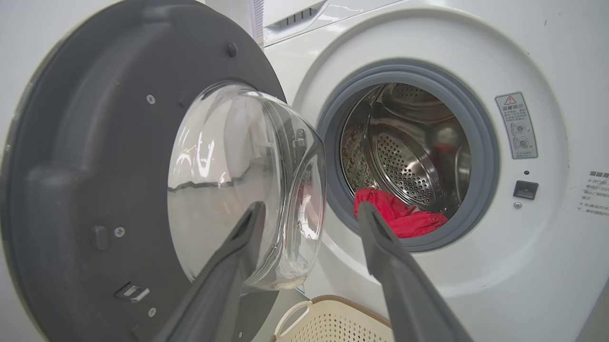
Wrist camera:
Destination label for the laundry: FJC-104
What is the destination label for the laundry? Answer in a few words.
FJC-104
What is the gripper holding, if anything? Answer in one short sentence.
The gripper isn't holding anything.
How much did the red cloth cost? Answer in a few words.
Can't tell from the photo
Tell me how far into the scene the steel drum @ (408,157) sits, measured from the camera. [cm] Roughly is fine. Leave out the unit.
74
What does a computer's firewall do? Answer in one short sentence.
It filters network traffic to block unwanted connections.
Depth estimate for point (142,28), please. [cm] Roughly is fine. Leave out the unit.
19
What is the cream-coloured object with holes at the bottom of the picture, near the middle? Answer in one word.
Basket
